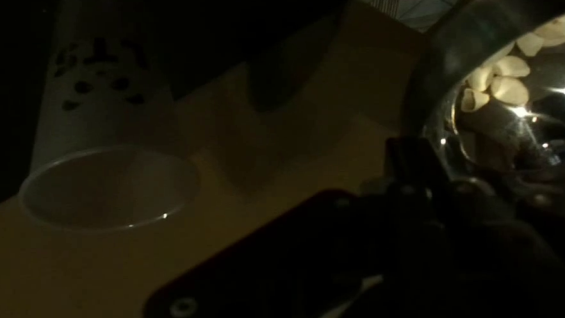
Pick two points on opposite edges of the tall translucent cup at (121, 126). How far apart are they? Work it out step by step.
Real size ~ 16.3 cm
Edges: (100, 228), (146, 11)
Size in the image = sqrt((146 - 100)**2 + (228 - 11)**2) = 222 px
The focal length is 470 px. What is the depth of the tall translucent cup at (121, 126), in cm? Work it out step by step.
Depth = focal length * real size / size in the image = 470 * 16.3 / 222 = 34.5 cm
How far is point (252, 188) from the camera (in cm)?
42.0
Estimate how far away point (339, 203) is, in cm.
11.8
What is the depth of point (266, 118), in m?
0.441
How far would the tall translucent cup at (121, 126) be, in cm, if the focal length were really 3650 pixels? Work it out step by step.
Depth = focal length * real size / size in the image = 3650 * 16.3 / 222 = 268.0 cm
